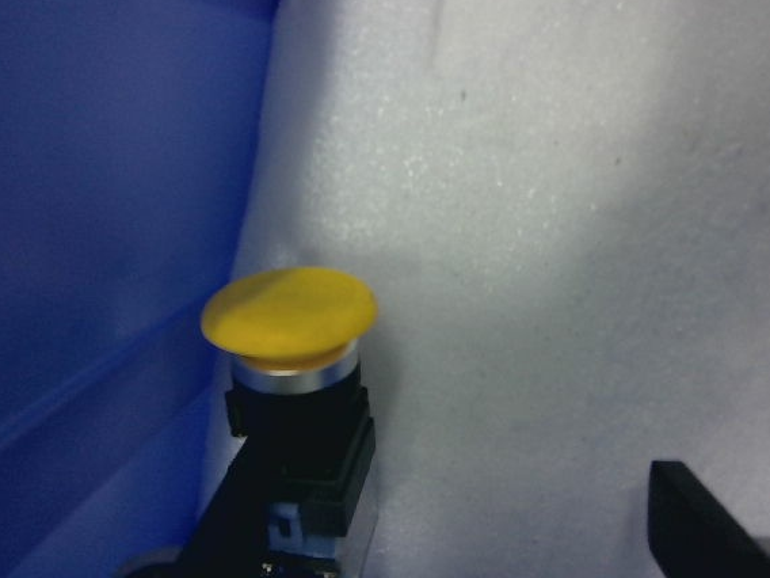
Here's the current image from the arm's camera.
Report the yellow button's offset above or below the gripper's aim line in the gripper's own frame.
Estimate: 1.8 inches up.

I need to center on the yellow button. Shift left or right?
left

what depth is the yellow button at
5.4 inches, roughly.

